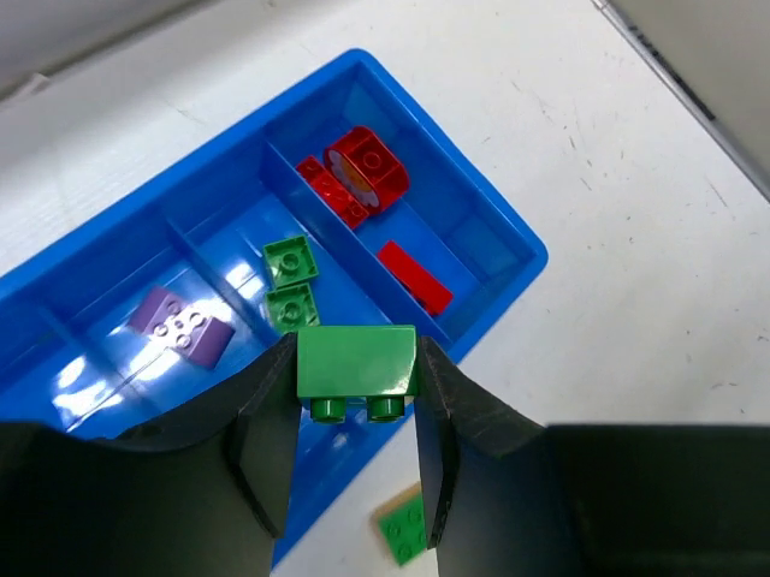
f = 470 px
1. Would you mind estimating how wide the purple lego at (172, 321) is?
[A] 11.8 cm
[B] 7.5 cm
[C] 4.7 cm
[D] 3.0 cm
[D] 3.0 cm
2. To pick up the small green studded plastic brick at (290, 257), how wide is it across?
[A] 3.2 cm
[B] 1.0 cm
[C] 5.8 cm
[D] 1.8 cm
[A] 3.2 cm
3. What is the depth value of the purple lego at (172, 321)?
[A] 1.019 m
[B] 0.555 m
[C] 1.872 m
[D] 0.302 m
[D] 0.302 m
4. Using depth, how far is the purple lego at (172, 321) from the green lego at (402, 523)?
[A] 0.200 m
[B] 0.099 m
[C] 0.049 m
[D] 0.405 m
[A] 0.200 m
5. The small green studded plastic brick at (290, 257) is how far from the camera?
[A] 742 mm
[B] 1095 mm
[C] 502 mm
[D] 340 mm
[D] 340 mm
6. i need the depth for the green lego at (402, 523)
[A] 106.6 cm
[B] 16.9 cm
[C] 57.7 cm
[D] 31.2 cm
[D] 31.2 cm
